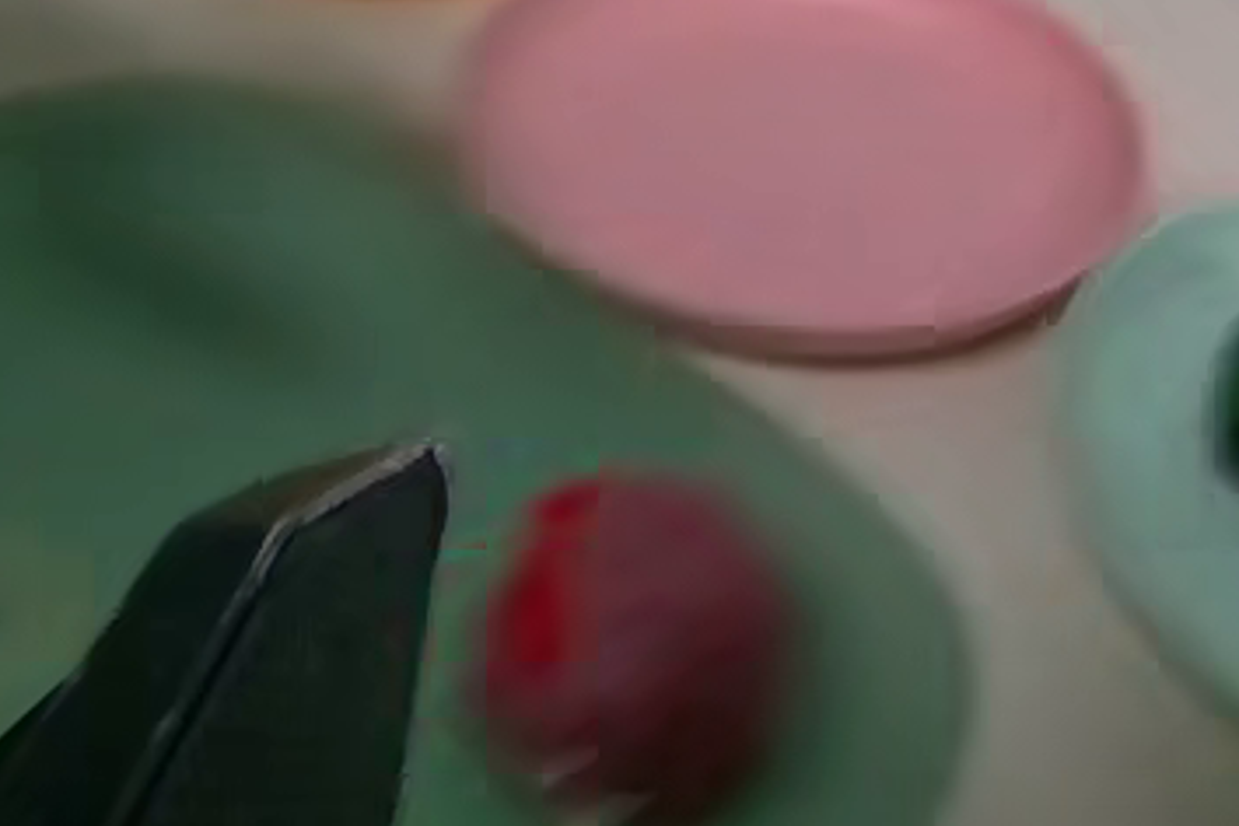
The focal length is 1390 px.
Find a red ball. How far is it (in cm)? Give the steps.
Position in the image: (638, 610)
Opposite edges: (483, 633), (785, 674)
Size in pixels = sqrt((785 - 483)^2 + (674 - 633)^2) = 305 px
Real size ≈ 4.9 cm
Distance = focal length * real size / size in pixels = 1390 * 4.9 / 305 = 22.3 cm
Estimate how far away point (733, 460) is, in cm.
30.6
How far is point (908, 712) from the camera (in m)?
0.265
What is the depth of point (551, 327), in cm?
33.0
